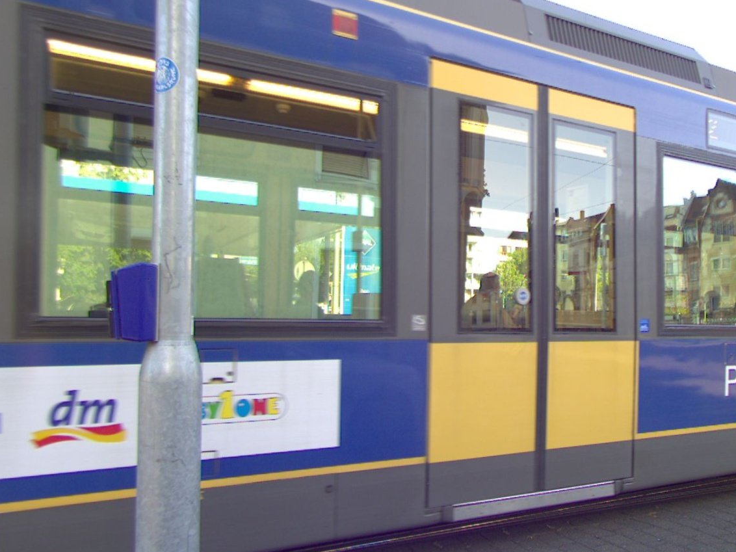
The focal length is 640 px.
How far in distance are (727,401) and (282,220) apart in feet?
11.3

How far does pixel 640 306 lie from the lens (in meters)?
4.13

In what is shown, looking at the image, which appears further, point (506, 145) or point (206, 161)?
point (506, 145)

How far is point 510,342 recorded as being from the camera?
11.8ft

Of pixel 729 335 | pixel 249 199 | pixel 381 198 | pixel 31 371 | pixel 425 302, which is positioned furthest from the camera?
pixel 425 302

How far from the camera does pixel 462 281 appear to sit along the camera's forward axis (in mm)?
3417

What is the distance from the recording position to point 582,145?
3.90 metres

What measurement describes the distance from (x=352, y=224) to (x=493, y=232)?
0.83 m

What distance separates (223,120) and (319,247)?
0.69 metres

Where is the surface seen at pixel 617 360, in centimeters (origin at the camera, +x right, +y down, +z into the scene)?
(159, 52, 391)

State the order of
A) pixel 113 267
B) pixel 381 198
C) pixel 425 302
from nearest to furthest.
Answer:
pixel 113 267 → pixel 381 198 → pixel 425 302

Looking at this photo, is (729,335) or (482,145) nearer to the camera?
(482,145)

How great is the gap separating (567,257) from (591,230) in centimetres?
24

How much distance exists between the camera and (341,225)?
3.23m

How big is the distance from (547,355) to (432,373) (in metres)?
0.79

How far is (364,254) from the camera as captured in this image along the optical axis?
3.26m

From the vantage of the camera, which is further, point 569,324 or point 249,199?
point 569,324

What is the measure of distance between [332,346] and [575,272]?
1639mm

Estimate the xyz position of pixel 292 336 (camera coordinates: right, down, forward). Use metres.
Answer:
(-0.35, 0.28, 3.09)

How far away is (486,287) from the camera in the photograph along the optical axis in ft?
11.8

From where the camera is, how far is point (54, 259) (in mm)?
2617

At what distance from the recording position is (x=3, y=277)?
8.69 ft

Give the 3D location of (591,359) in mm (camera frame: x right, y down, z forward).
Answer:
(1396, 502, 3840)
